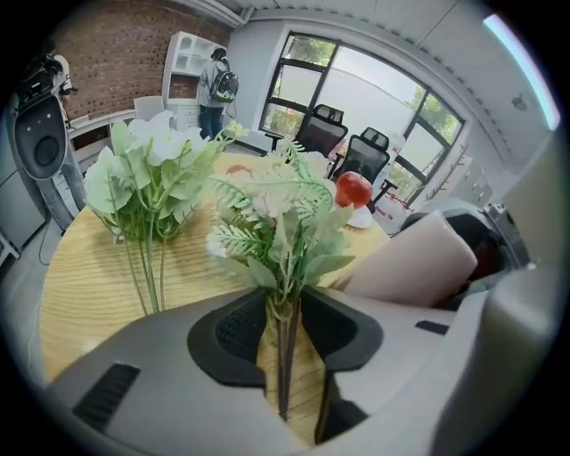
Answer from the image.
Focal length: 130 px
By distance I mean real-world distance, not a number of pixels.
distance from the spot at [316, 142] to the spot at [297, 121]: 1.5 m
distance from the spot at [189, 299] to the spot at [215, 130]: 2.6 m
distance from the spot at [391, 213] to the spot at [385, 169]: 0.7 m
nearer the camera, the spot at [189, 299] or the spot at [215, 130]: The spot at [189, 299]
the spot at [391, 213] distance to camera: 1.7 m
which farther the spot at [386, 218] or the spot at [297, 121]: The spot at [297, 121]
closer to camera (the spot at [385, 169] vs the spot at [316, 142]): The spot at [316, 142]
